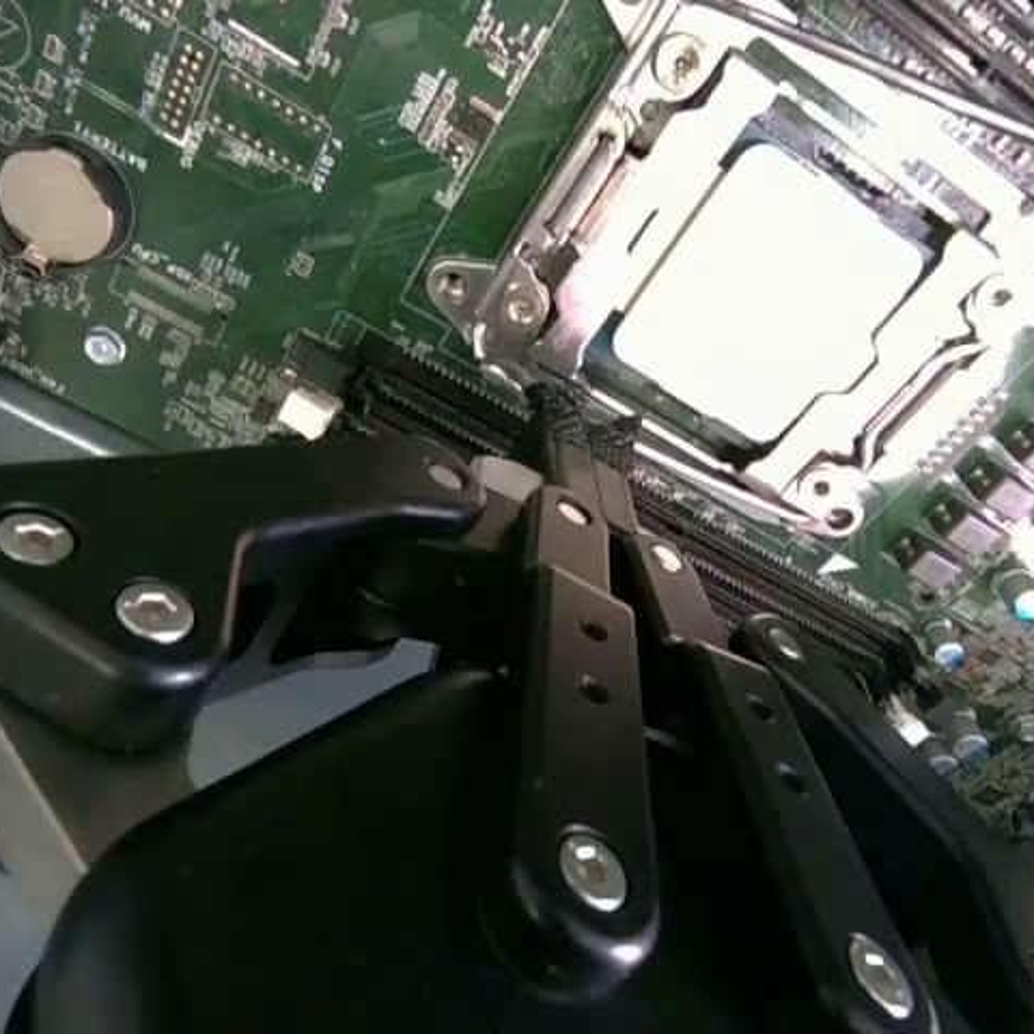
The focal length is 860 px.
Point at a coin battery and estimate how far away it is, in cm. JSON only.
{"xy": [42, 194], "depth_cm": 14.5}
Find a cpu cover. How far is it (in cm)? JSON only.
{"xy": [515, 291], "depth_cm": 15.0}
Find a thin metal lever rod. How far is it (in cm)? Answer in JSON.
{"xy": [1022, 119], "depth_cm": 13.6}
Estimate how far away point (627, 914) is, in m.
0.061
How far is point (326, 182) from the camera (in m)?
0.148
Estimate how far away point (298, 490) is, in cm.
9.6
